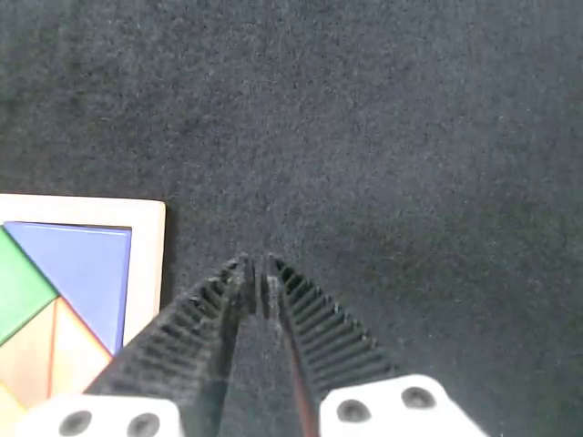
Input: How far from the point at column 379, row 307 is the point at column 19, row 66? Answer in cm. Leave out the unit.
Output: 17.0
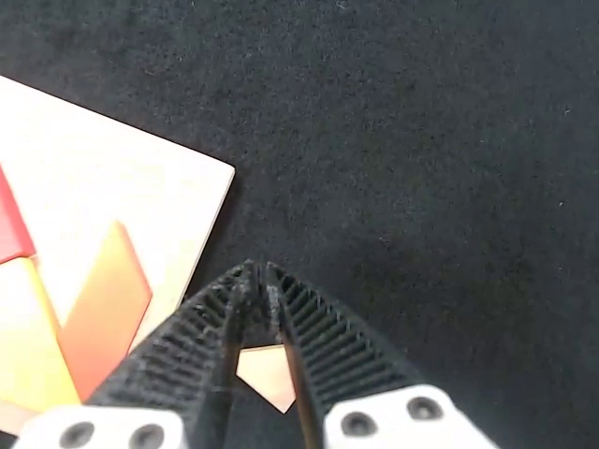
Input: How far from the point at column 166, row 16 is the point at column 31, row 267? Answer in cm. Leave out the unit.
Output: 12.0
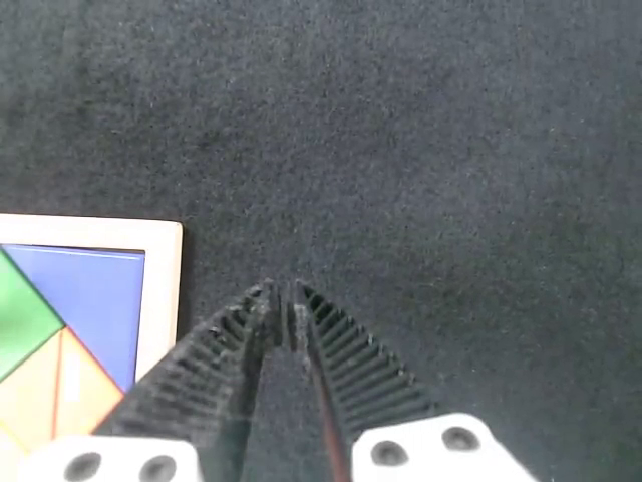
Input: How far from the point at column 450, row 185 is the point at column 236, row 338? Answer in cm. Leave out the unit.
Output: 9.6
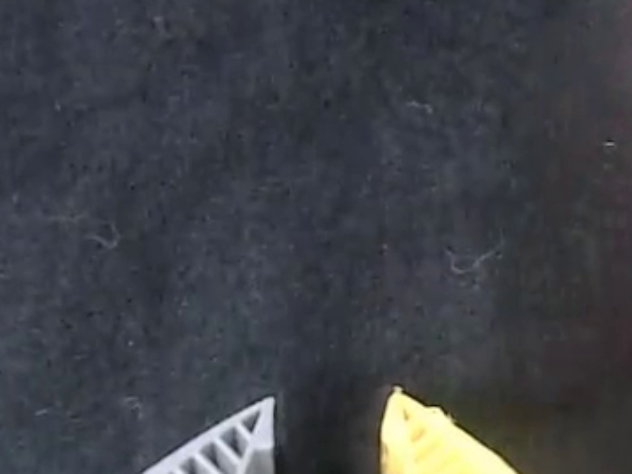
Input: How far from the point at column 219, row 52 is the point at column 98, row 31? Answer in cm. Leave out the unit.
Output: 2.3
